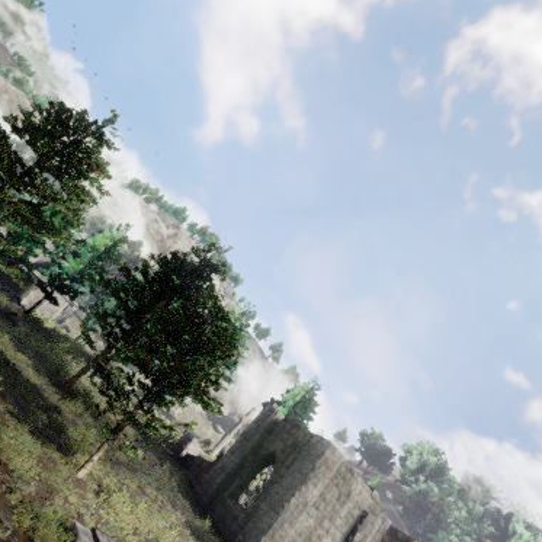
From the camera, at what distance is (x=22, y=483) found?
12913 millimetres

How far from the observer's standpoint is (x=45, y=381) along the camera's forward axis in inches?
928

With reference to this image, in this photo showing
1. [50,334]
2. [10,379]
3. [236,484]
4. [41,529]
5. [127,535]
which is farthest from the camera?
[50,334]

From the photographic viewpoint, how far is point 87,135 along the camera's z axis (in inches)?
813

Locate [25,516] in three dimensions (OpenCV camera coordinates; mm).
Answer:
(-5779, 5814, 11642)

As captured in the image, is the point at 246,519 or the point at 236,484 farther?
the point at 236,484

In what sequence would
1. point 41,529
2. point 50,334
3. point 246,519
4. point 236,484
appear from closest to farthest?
point 41,529
point 246,519
point 236,484
point 50,334

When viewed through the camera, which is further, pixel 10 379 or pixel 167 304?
pixel 167 304

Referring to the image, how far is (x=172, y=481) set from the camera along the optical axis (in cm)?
2365

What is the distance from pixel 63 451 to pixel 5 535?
7.09 metres

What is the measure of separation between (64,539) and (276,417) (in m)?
16.2

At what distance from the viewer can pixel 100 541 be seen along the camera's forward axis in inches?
490

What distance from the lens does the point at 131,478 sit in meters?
19.8

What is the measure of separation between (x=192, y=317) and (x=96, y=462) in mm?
6293

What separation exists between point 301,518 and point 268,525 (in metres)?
1.73

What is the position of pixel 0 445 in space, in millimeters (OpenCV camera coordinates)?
(-7249, 4694, 13218)

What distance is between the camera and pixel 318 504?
2318 cm

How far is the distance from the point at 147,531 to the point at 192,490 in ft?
29.5

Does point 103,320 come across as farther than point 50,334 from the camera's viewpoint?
No

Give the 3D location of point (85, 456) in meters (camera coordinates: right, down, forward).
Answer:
(-6.49, 6.54, 17.10)

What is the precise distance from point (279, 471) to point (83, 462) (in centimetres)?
1029

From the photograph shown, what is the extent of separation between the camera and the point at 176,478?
78.6ft

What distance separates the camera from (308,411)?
41.5m
